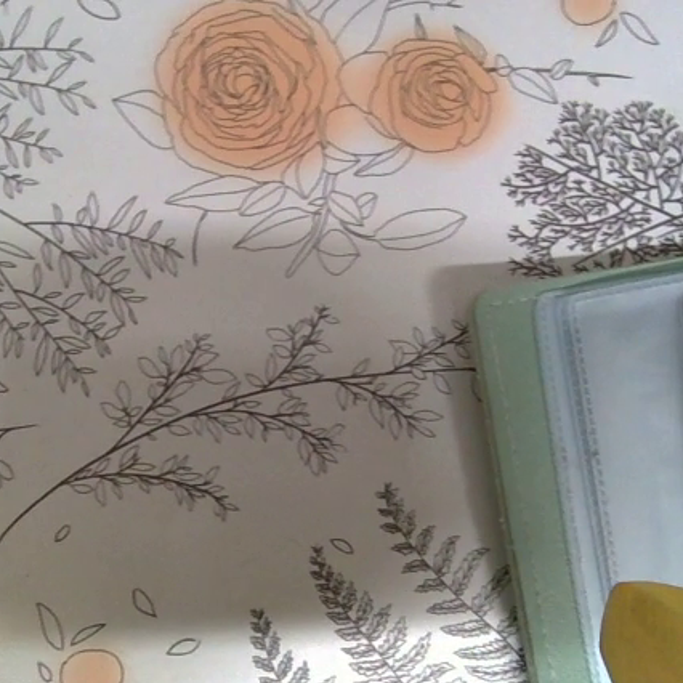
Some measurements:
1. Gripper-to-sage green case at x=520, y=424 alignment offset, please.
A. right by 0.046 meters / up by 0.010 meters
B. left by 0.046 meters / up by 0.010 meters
A. right by 0.046 meters / up by 0.010 meters
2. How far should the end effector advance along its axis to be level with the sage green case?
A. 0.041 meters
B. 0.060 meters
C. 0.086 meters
A. 0.041 meters
